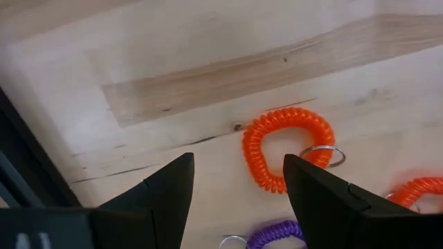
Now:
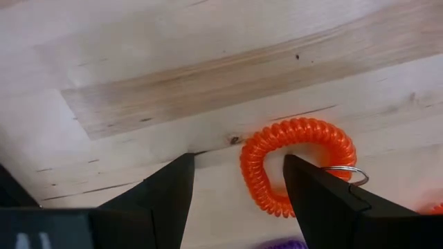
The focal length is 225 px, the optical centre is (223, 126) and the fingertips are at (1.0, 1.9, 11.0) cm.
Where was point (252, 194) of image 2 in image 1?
[252, 172]
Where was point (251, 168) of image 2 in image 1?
[251, 149]
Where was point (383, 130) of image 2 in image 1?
[355, 118]
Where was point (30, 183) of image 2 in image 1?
[65, 167]
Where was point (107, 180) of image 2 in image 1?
[130, 164]
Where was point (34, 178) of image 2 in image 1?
[69, 162]
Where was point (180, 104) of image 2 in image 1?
[195, 97]
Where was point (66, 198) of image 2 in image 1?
[94, 180]
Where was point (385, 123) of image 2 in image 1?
[356, 112]
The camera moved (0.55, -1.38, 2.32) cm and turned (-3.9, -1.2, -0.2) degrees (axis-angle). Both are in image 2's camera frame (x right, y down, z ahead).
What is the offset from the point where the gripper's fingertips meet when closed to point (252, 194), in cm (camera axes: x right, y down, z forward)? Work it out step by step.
In image 1: (252, 172)
Lens distortion: small
With the camera's turn undone = (252, 172) rotated by (3.9, 1.2, 0.2) degrees = (256, 156)
Disparity in y = 156 − 194 = -38 px
Pixels from centre = 156 − 126 = 30 px
Depth = (focal length × move down − pixels from centre × move ahead) / disparity = (225 × (-1.38) − 30 × 2.32) / (-38) = (-310.5 − 69.6) / (-38) = -380.1 / (-38) = 10.0 cm
Right of the camera = (x − centre x) × depth / focal length = (252 − 223) × 10.0 / 225 = 1.3 cm
Down from the camera = (y − centre y) × depth / focal length = (194 − 126) × 10.0 / 225 = 3.0 cm
From the fingertips = (right, down, depth) − fingertips = (1.3, 3.0, 10.0) − (1.0, 1.9, 11.0) = (0.3, 1.1, -1.0) cm
Would closing now pinch that exact spot? yes
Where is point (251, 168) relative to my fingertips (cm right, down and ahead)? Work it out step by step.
In image 1: (251, 149)
Lens distortion: small
With the camera's turn undone = (251, 149) rotated by (3.9, 1.2, 0.2) degrees = (256, 134)
Disparity in y = 134 − 168 = -34 px
Pixels from centre = 134 − 126 = 8 px
Depth = (focal length × move down − pixels from centre × move ahead) / disparity = (225 × (-1.38) − 8 × 2.32) / (-34) = (-310.5 − 18.56) / (-34) = -329.06 / (-34) = 9.7 cm
Right of the camera = (x − centre x) × depth / focal length = (251 − 223) × 9.7 / 225 = 1.2 cm
Down from the camera = (y − centre y) × depth / focal length = (168 − 126) × 9.7 / 225 = 1.8 cm
From the fingertips = (right, down, depth) − fingertips = (1.2, 1.8, 9.7) − (1.0, 1.9, 11.0) = (0.2, -0.1, -1.3) cm
Would closing now pinch that exact spot? yes
